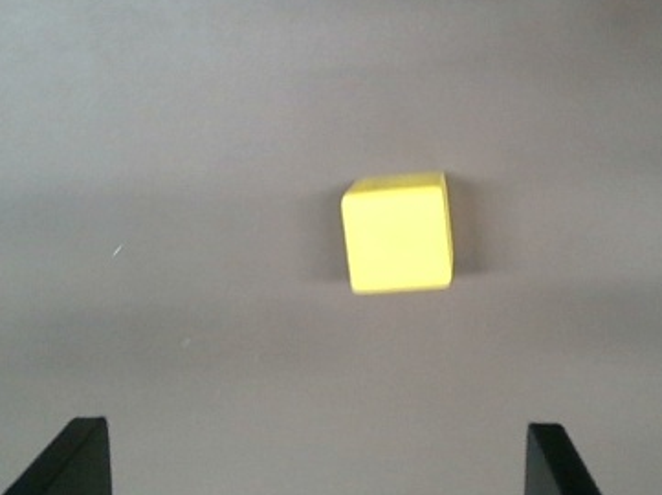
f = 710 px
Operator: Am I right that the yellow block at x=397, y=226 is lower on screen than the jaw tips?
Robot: No.
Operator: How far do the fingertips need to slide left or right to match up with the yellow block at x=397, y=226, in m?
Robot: Close to 0.025 metres right.
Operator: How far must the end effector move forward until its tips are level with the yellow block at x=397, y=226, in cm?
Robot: Estimated 18.2 centimetres.
